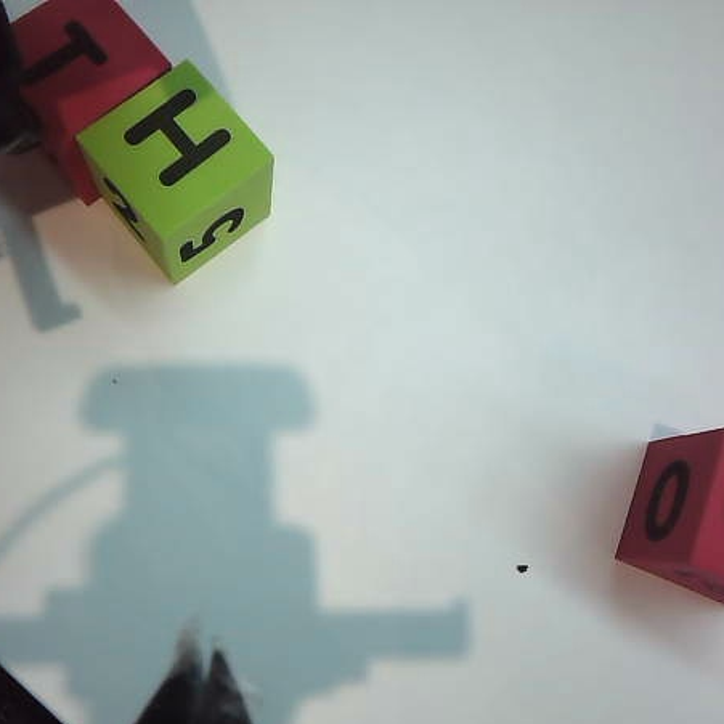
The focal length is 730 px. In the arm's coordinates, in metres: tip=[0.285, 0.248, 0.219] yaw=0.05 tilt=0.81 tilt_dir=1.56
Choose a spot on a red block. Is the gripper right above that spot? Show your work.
Red block: at (87, 55)
Going straight down, the gripper lands at: (224, 606)
Offset right in the image ≈ -0.056 m
Offset up in the image ≈ 0.195 m
Image right, in the arm's axes = (cos(yaw), sin(yaw)) = (cos(0.05), sin(0.05)) = (0.999, 0.050)
Image up, in the arm's axes = (-sin(yaw), cos(yaw)) = (-0.050, 0.999)
Move = offset right × image right + offset up × image up = -0.056 × (0.999, 0.050) + 0.195 × (-0.050, 0.999) = (-0.066, 0.192) m
New position = tip + move = (0.285, 0.248) + (-0.066, 0.192) = (0.219, 0.440) m
Distance to move = √((-0.066)² + 0.192²) = 0.203 m
Lined up (within 0.02 m)? 0.203 ≥ 0.02, so no
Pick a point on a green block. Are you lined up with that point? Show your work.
Green block: at (178, 164)
Going straight down, the gripper lands at: (224, 606)
Offset right in the image ≈ -0.021 m
Offset up in the image ≈ 0.153 m
Image right, in the arm's axes = (cos(yaw), sin(yaw)) = (cos(0.05), sin(0.05)) = (0.999, 0.050)
Image up, in the arm's axes = (-sin(yaw), cos(yaw)) = (-0.050, 0.999)
Move = offset right × image right + offset up × image up = -0.021 × (0.999, 0.050) + 0.153 × (-0.050, 0.999) = (-0.029, 0.152) m
New position = tip + move = (0.285, 0.248) + (-0.029, 0.152) = (0.256, 0.400) m
Distance to move = √((-0.029)² + 0.152²) = 0.155 m
Lined up (within 0.02 m)? 0.155 ≥ 0.02, so no
